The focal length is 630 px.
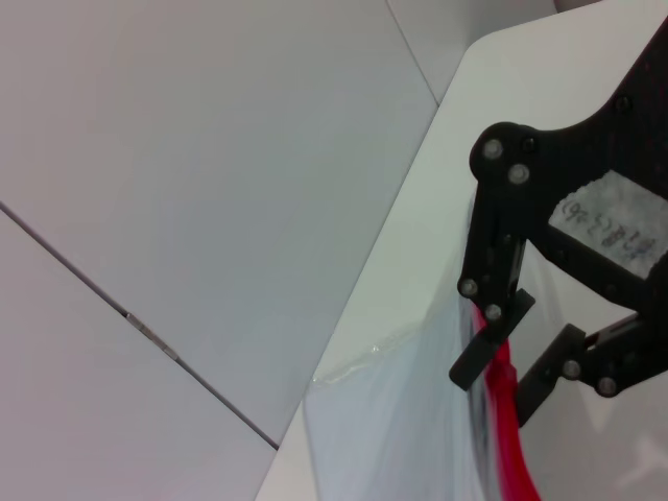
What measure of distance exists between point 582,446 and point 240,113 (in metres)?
0.31

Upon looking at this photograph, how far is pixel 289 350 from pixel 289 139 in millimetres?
165

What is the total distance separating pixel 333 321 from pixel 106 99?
0.829ft

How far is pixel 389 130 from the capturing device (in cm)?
61.4

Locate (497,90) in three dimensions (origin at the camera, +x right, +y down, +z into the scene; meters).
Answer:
(0.173, -0.166, 0.650)

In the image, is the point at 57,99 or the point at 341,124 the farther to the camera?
the point at 341,124

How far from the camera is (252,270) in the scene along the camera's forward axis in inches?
18.27

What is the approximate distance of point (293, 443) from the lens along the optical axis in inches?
18.64

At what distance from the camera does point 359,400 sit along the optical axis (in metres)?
0.47

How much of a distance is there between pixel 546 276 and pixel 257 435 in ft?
0.77

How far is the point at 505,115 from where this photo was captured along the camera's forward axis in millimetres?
609

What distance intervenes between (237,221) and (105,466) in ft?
0.59

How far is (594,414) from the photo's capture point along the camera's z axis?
0.36 m

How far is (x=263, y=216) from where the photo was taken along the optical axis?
0.48 metres

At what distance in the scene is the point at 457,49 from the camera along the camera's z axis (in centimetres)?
72.6

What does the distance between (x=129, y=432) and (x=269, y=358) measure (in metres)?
0.12

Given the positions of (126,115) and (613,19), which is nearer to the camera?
(126,115)

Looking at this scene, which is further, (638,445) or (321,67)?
(321,67)

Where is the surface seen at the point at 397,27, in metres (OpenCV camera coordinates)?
(0.069, -0.222, 0.629)

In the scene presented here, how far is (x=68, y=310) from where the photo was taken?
0.36 metres

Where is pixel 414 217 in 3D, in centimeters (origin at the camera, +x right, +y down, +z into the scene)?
(8.0, -3.2, 57.5)
